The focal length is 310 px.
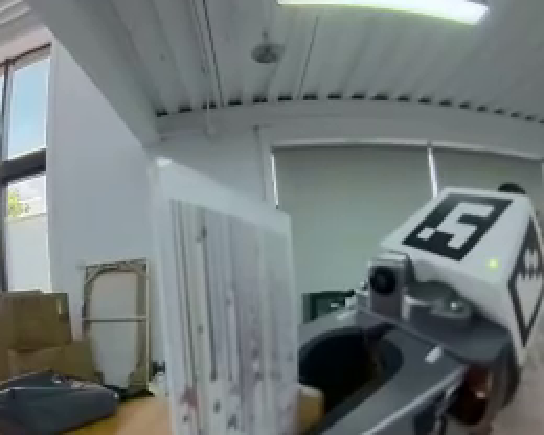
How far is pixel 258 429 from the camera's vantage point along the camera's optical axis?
3.45 inches

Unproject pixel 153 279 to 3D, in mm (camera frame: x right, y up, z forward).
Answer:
(-1114, -553, 2848)

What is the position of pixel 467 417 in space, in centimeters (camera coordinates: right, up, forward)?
(12.1, -10.3, 15.4)

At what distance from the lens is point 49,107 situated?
3.263 m

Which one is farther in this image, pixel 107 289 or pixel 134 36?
pixel 107 289

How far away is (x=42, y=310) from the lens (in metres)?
2.086

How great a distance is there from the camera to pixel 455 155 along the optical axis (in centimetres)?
372.7

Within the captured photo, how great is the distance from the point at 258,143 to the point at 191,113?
735 mm

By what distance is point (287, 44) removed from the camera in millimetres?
2558

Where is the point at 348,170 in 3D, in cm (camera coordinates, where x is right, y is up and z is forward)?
(79.2, 50.0, 353.1)

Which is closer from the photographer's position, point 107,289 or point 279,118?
point 107,289

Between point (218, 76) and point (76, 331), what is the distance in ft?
9.156

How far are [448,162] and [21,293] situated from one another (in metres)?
4.505

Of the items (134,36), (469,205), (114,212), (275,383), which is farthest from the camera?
(114,212)

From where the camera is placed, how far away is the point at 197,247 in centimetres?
8.4

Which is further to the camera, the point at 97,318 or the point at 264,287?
the point at 97,318

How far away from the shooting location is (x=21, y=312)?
195.6 cm

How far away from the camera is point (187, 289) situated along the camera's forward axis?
0.076 m

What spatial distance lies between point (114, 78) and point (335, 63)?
1785mm

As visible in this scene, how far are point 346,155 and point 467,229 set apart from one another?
138.09 inches

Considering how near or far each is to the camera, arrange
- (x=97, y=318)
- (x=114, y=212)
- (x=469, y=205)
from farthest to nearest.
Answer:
(x=114, y=212), (x=97, y=318), (x=469, y=205)

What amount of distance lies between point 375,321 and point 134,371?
2.998m

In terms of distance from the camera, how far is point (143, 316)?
8.938 feet
